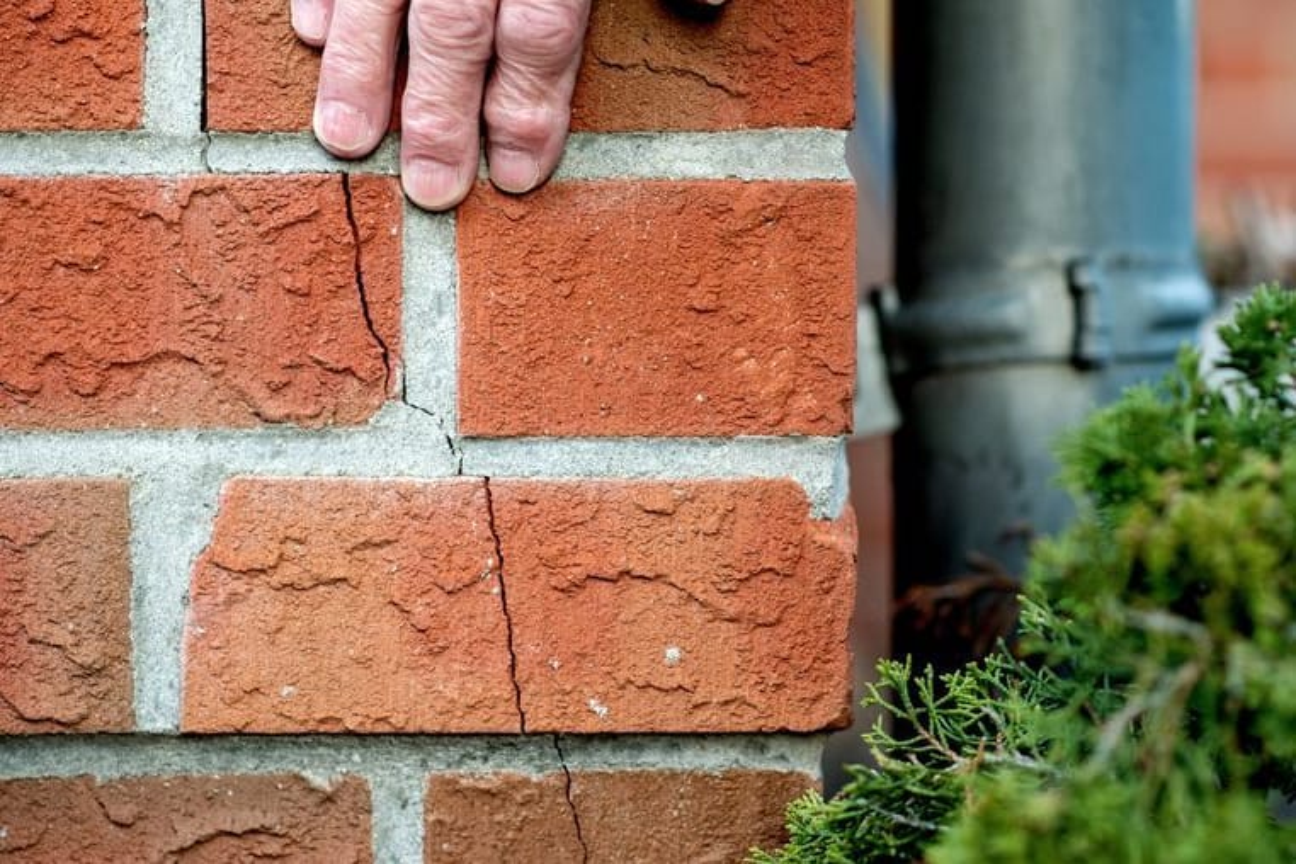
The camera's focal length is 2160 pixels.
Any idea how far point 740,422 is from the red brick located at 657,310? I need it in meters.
Around 0.039 m, point to point.
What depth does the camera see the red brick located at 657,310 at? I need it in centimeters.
Somewhere near 60.3 cm.
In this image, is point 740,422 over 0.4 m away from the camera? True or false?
True.
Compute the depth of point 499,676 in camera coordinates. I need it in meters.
It's 0.606 m away.
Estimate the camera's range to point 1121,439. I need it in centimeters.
Around 48.4 cm.
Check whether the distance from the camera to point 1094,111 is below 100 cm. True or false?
True.
